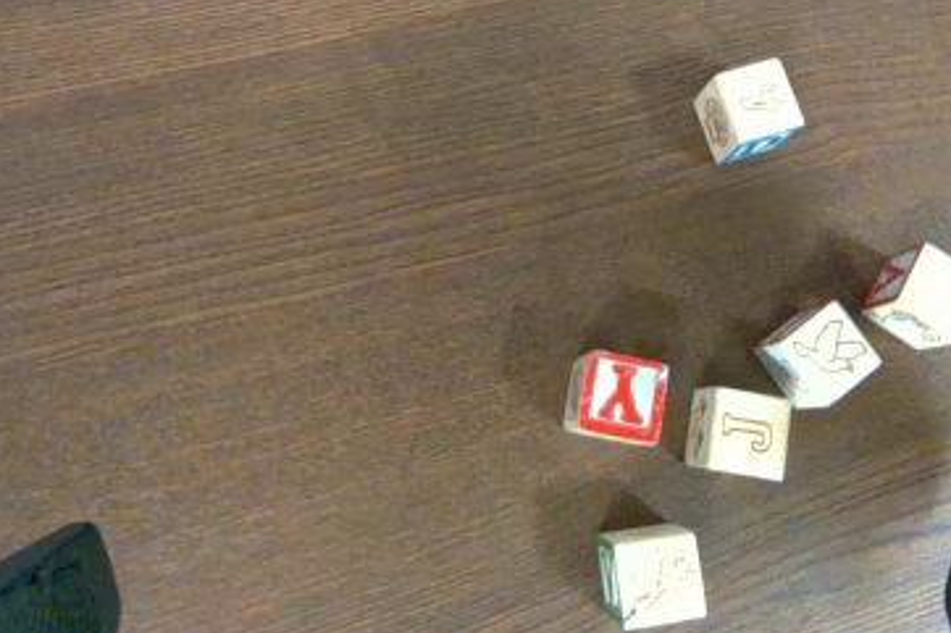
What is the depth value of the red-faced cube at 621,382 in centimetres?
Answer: 31.3 centimeters
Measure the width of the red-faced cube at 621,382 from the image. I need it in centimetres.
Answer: 3.4 centimeters
